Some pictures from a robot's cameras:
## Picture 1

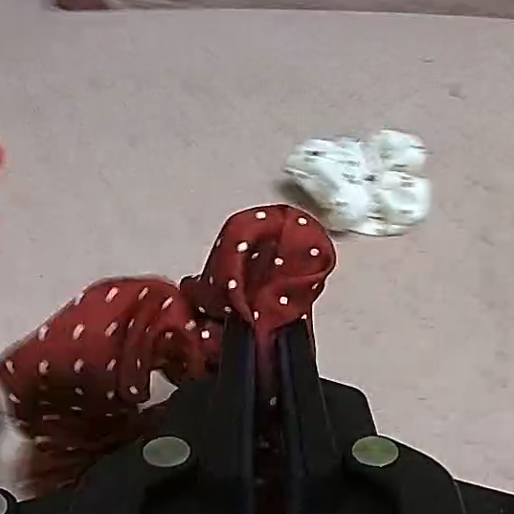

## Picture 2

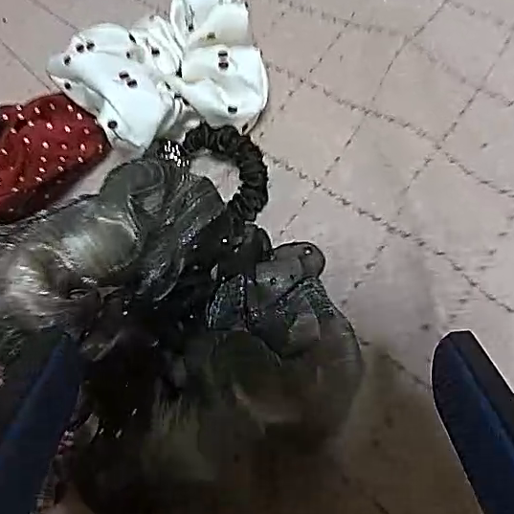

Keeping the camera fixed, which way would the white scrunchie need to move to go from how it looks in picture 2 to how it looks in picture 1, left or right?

right

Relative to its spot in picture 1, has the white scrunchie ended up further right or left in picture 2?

left

